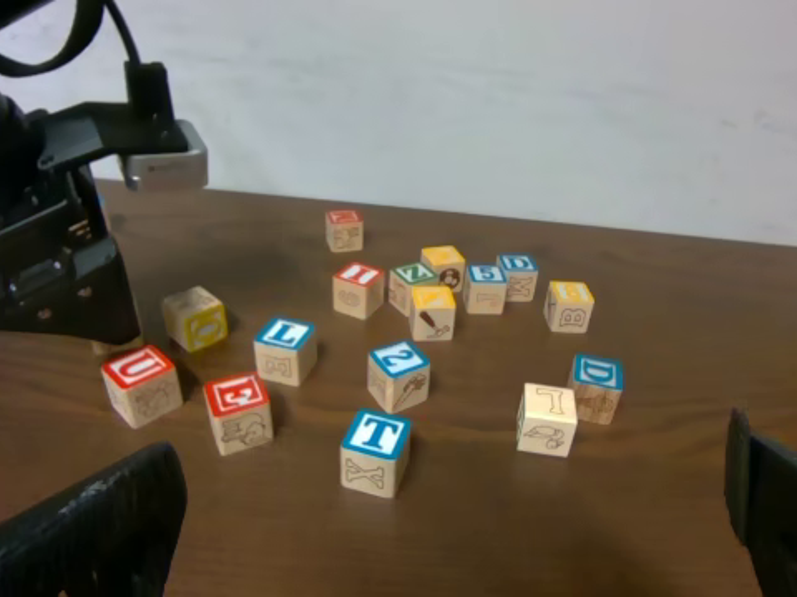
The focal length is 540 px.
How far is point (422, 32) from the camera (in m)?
0.528
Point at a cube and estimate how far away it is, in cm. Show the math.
Pixel: (374, 453)
Edge pixels: (365, 491), (384, 415)
Size in the image = √((384 - 365)² + (491 - 415)²) = 78 px
Actual size ≈ 4.0 cm
Distance = focal length × actual size / size in the image = 540 × 4.0 / 78 = 27.7 cm
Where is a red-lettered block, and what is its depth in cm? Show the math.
Pixel: (236, 397)
Edge pixels: (231, 376), (249, 447)
Size in the image = √((249 - 231)² + (447 - 376)²) = 73 px
Actual size ≈ 4.1 cm
Distance = focal length × actual size / size in the image = 540 × 4.1 / 73 = 30.3 cm
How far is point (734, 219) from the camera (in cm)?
63.1
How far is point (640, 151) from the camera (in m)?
0.589
